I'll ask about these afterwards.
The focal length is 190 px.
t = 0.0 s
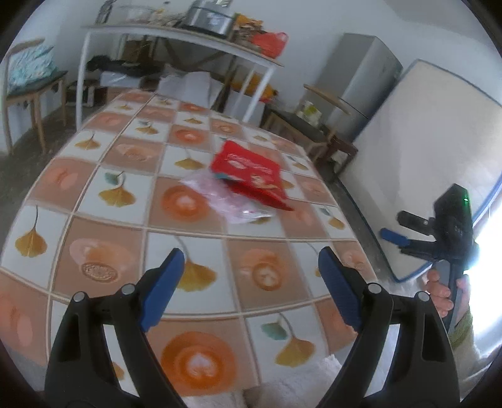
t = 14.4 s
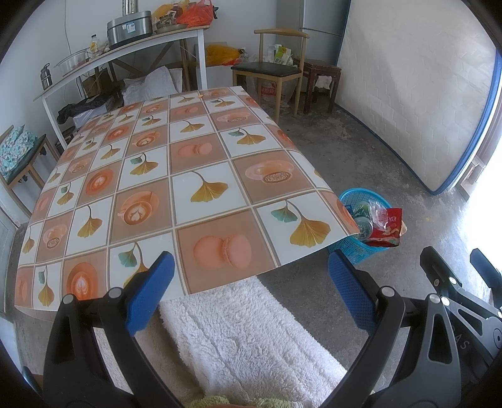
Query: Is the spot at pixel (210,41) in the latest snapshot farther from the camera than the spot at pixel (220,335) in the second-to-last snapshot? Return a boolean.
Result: True
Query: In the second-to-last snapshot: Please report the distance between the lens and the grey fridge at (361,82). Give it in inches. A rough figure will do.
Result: 58
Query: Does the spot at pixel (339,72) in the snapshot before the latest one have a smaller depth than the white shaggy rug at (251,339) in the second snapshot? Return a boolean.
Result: False
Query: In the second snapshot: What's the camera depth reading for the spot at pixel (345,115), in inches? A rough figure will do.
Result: 60
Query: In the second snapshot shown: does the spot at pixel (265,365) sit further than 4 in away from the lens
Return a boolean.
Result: True
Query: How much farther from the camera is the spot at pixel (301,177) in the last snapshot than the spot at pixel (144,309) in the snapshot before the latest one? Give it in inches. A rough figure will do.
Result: 8
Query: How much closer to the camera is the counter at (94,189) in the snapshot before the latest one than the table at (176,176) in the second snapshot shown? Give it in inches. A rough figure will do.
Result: 3
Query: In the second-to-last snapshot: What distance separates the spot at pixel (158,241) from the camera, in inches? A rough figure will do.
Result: 7
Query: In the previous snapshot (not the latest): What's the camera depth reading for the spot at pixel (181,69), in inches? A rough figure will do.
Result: 54
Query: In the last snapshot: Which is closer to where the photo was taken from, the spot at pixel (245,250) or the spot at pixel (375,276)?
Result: spot at pixel (245,250)
